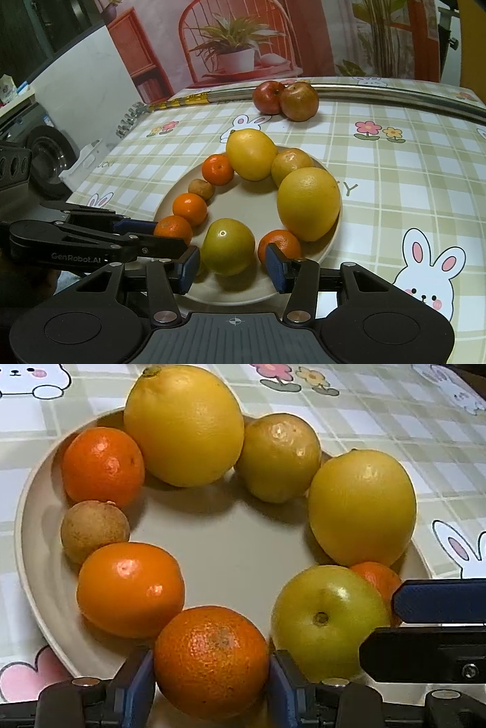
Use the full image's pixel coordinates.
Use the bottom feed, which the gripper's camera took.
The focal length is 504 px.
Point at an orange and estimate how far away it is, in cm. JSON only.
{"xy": [211, 659], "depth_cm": 12.7}
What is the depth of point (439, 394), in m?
0.492
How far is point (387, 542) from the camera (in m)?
0.221
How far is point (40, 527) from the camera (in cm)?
18.6
